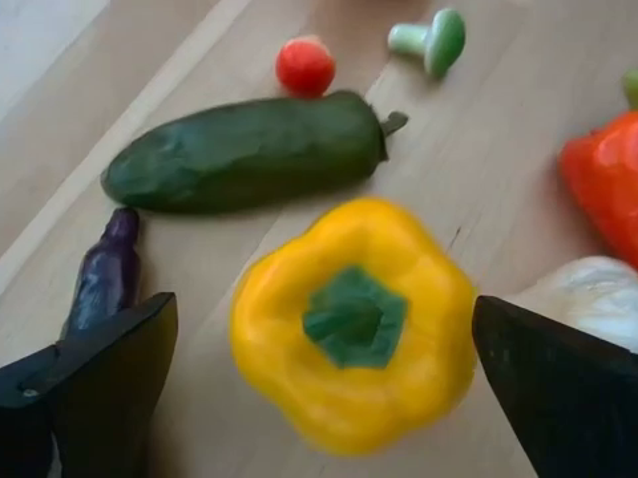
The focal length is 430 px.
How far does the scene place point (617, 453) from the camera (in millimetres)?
69

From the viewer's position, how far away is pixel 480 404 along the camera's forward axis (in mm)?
182

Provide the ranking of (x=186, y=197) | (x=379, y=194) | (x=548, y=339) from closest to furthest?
(x=548, y=339) < (x=186, y=197) < (x=379, y=194)

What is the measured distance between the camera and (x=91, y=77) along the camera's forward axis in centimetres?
20.0

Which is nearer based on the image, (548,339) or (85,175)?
(548,339)

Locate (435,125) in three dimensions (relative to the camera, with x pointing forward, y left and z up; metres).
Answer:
(0.211, -0.055, 0.054)

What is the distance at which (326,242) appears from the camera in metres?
0.13

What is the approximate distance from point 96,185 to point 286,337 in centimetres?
12.7

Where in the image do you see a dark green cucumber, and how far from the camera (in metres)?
[247, 153], 0.173 metres

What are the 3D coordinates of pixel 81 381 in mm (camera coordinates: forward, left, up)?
(65, 38, -23)

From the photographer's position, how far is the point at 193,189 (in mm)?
175

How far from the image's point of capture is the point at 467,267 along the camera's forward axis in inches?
7.69

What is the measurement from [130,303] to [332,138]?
0.342 feet

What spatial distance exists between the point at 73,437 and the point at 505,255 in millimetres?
183

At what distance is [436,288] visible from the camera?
12.2 cm

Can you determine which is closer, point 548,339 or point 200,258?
point 548,339

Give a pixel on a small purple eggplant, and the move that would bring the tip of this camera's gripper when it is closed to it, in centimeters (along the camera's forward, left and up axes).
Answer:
(106, 271), offset (5.2, 8.4, 0.7)

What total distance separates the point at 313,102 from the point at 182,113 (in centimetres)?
6.5

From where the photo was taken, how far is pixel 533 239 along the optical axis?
202 mm

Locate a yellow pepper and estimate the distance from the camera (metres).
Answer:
(352, 319), 0.118 metres
